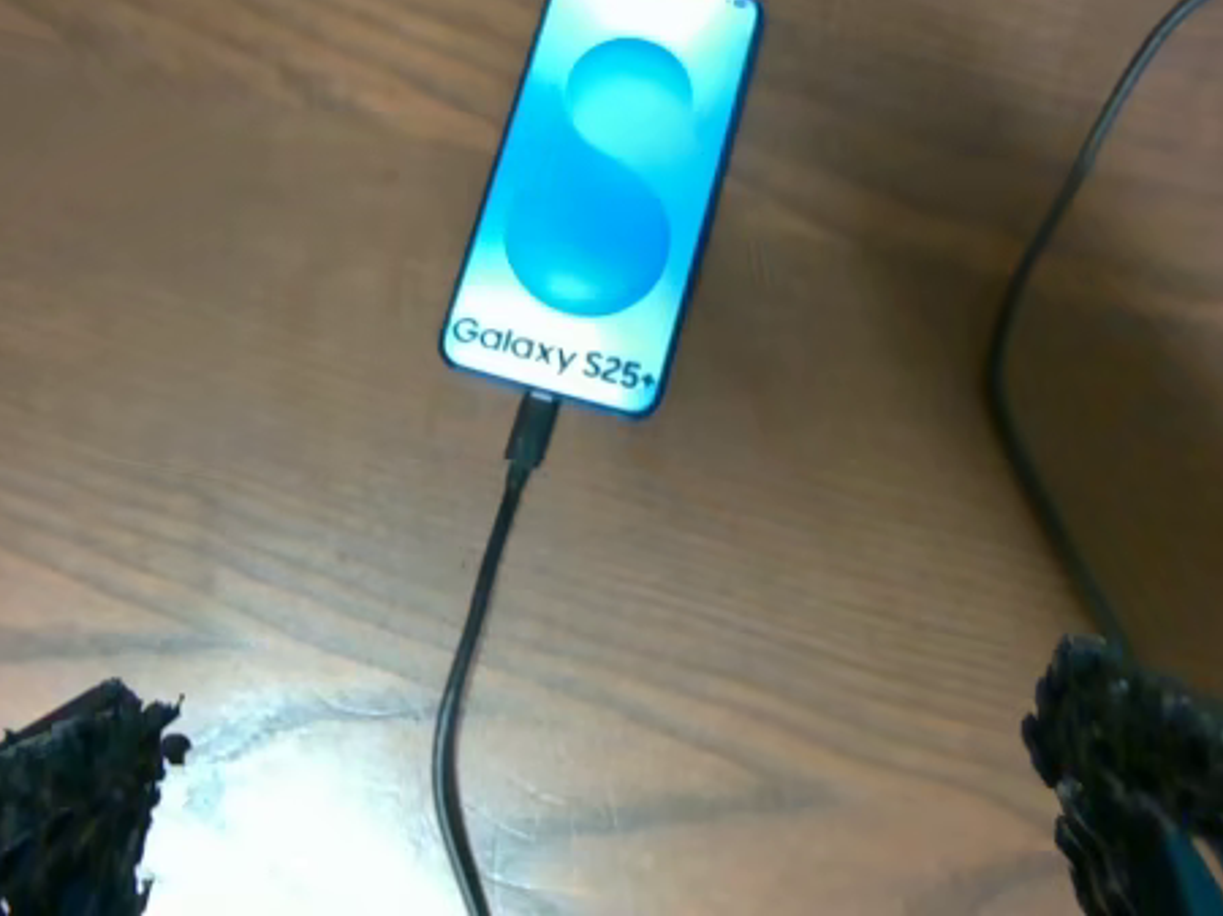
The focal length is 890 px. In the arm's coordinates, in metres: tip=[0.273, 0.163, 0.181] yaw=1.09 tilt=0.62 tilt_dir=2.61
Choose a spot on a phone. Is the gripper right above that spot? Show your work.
Phone: at (588, 235)
Going straight down, the gripper lands at: (543, 645)
Gap right in the image ≈ 0.013 m
Gap up in the image ≈ 0.132 m
Image right, in the arm's axes = (cos(yaw), sin(yaw)) = (cos(1.09), sin(1.09)) = (0.462, 0.887)
Image up, in the arm's axes = (-sin(yaw), cos(yaw)) = (-0.887, 0.462)
Move = gap right * image right + gap up * image up = 0.013 * (0.462, 0.887) + 0.132 * (-0.887, 0.462) = (-0.111, 0.073) m
Goal = tip + move = (0.273, 0.163) + (-0.111, 0.073) = (0.162, 0.236) m
Length of the move = sqrt((-0.111)^2 + 0.073^2) = 0.133 m
Lined up (within 0.02 m)? 0.133 >= 0.02, so no
